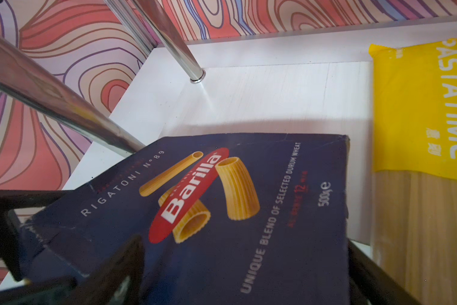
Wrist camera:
**I'm trying to aim at the yellow pack @ <435, 132> — tell me the sideways and up/down shift. Use centimeters.**
right 16.8 and up 1.0

**Distance from the jaw tips to the yellow pack @ <435, 132> along the approach axis, in centimeters? Just the number.**
8.4

